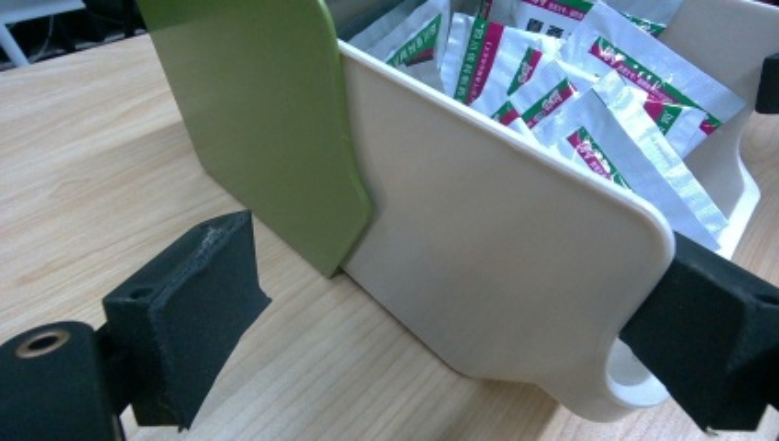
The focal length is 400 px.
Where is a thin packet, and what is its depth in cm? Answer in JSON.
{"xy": [607, 46], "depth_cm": 15.9}
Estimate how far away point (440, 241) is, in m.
0.109
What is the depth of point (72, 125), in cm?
27.3
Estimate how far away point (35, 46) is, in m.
1.583
